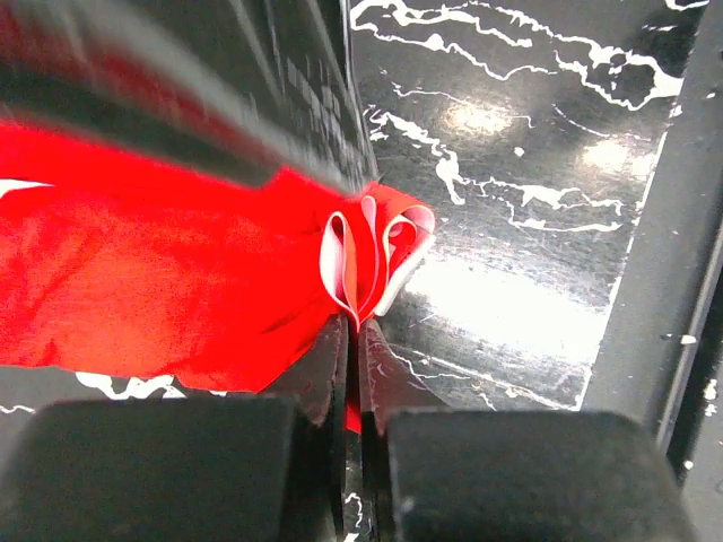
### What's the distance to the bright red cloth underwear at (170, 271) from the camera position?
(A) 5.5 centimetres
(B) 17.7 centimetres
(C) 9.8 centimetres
B

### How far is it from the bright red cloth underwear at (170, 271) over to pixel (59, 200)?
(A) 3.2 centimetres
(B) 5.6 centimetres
B

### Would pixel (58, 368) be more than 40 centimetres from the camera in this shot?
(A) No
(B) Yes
A

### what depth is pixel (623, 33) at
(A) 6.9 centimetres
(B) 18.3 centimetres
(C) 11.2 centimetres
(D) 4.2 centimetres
B

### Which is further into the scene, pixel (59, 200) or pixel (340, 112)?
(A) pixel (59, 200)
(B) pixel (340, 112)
A

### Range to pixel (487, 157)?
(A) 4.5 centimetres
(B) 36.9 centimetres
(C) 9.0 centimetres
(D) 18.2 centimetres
D

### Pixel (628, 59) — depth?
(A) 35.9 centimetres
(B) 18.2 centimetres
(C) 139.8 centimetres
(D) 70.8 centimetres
B

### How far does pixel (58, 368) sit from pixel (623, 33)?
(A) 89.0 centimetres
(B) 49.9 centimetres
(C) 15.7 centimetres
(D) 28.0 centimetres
D

